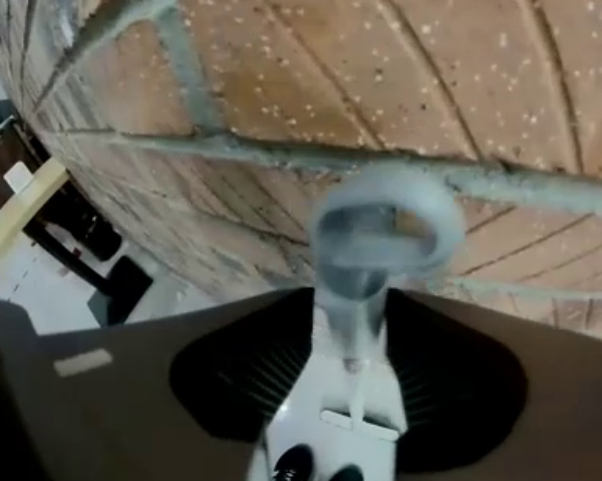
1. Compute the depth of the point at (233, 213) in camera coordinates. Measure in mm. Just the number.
131
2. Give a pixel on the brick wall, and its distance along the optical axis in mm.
(479, 61), 25 mm
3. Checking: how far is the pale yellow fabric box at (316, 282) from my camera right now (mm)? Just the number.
no pale yellow fabric box in this image
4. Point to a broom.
not in frame
